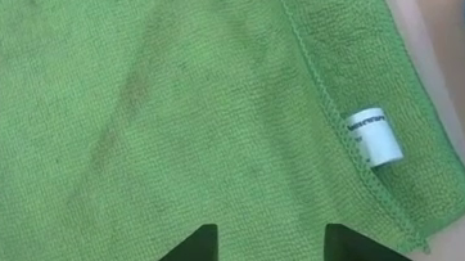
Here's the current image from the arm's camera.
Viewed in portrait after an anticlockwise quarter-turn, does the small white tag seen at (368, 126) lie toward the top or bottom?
top

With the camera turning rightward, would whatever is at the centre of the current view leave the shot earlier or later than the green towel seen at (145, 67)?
later

